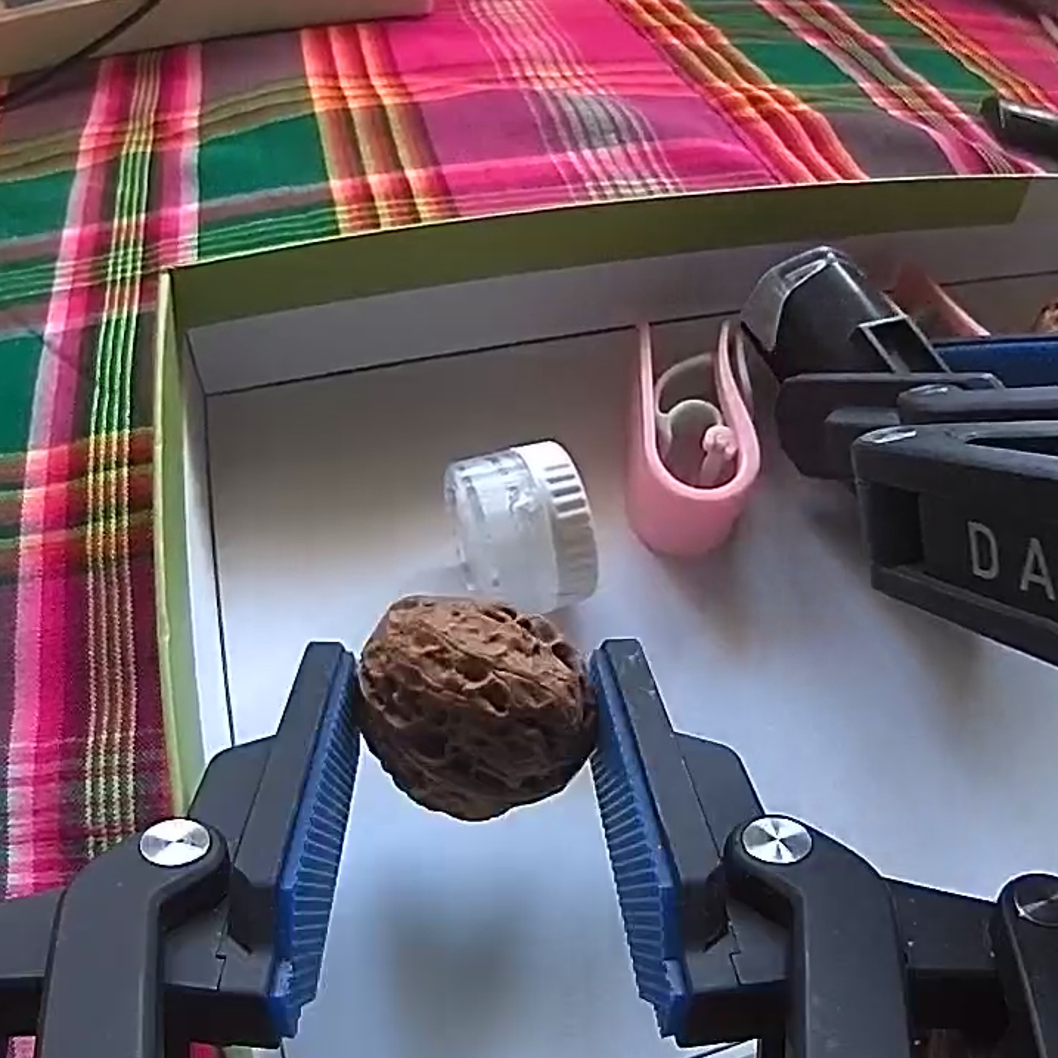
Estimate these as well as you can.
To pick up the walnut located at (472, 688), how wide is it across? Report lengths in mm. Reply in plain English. For the walnut located at (472, 688), the width is 28 mm.
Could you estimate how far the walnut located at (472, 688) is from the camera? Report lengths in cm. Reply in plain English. The walnut located at (472, 688) has a depth from the camera of 10.3 cm.
